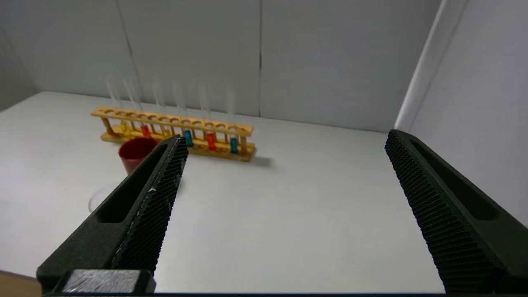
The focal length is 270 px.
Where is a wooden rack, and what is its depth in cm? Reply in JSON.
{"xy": [166, 125], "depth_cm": 64.2}
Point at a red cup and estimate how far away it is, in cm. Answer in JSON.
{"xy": [134, 149], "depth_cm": 58.8}
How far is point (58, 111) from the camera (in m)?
0.84
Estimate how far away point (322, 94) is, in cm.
75.3
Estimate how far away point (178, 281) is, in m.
0.43
